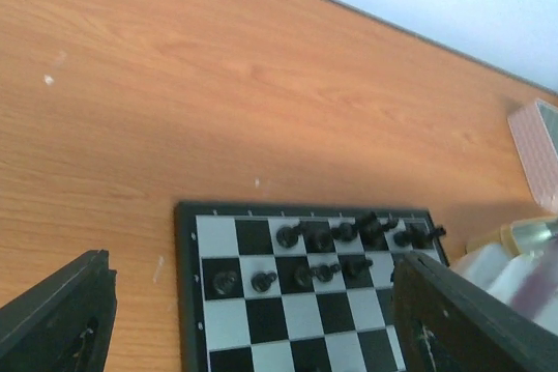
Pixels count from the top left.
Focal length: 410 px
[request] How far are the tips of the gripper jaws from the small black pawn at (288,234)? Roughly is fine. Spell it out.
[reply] Twenty-five centimetres
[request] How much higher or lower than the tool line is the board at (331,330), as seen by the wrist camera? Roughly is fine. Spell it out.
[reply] Down by twenty centimetres
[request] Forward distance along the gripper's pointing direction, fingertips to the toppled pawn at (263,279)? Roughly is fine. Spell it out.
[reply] Sixteen centimetres
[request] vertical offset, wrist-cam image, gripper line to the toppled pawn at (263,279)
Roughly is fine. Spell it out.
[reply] Down by sixteen centimetres
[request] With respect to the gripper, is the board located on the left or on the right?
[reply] Right
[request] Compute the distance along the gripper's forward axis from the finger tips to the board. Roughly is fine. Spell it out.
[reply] Fifteen centimetres
